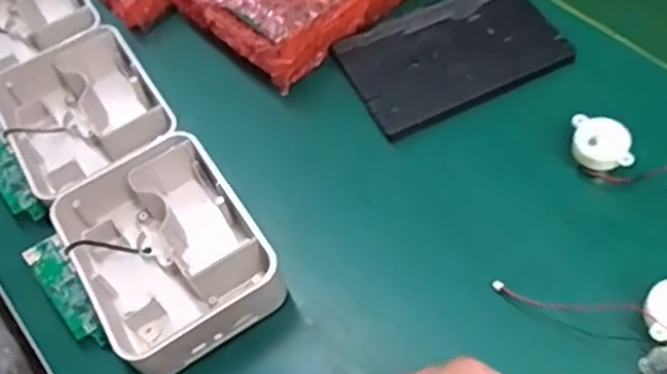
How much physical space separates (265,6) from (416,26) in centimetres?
11.2

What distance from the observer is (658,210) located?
1.393ft

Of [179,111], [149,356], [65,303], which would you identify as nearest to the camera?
[149,356]

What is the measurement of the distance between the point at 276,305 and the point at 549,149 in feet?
0.668

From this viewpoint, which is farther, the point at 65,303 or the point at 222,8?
the point at 222,8

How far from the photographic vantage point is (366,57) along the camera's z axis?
1.678ft

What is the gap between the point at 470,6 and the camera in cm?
52.3

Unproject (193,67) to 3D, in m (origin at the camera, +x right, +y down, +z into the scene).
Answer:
(-0.109, -0.093, 0.553)

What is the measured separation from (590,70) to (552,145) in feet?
0.227

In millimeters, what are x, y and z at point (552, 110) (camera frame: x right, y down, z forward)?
(149, -52, 473)

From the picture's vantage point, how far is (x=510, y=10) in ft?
1.687

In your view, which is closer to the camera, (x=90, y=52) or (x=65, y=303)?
(x=65, y=303)

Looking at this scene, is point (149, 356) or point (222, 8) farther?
point (222, 8)

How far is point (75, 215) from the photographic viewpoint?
17.37 inches

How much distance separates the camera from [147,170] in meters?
0.444

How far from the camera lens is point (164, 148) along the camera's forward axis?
1.468ft

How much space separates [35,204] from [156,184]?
87mm

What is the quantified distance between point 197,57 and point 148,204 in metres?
0.147

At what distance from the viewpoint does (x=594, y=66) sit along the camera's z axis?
486 millimetres

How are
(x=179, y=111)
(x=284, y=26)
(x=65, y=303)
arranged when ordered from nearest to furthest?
(x=65, y=303) < (x=284, y=26) < (x=179, y=111)

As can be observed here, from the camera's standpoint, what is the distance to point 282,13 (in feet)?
1.612

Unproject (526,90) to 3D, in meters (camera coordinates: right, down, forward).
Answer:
(0.134, -0.066, 0.482)

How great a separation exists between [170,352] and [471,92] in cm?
25.9
